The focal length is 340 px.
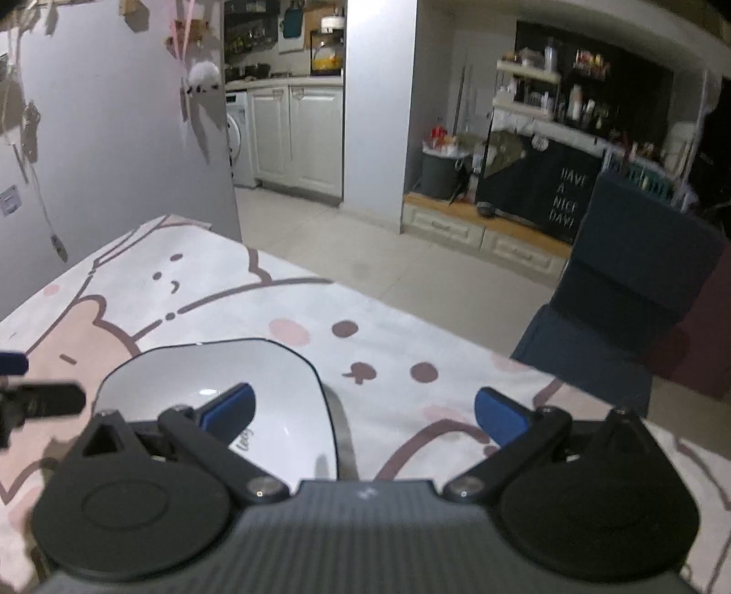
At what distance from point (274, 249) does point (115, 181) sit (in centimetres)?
124.4

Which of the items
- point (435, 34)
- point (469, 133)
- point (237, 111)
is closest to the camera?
point (435, 34)

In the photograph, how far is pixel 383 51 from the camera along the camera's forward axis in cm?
143.4

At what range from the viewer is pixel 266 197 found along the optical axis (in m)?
2.472

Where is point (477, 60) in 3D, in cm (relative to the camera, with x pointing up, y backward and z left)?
(153.0, -158.6, -68.2)

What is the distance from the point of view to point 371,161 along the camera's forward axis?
6.250ft

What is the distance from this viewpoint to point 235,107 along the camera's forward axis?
2.212 m

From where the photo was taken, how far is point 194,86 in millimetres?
681

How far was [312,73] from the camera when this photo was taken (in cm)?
179.8

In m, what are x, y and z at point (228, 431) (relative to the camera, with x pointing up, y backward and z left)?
(-0.041, -0.105, 0.047)

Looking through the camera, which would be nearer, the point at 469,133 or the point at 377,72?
the point at 377,72

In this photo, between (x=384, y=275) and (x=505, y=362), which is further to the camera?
(x=384, y=275)

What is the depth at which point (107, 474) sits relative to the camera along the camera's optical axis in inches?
1.88

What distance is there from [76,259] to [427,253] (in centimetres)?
167.6

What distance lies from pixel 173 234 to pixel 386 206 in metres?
1.699

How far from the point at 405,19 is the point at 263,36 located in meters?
1.727

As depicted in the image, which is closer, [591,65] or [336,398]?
[336,398]

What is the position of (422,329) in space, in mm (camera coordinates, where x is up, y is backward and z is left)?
(-18, -334, -56)

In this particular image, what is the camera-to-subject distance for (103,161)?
593mm

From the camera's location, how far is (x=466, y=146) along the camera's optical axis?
1.767 meters

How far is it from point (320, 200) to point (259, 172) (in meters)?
0.655

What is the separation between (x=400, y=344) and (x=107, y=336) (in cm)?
32.7

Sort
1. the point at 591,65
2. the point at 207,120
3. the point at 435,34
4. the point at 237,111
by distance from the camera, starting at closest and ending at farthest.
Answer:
the point at 207,120 < the point at 591,65 < the point at 435,34 < the point at 237,111
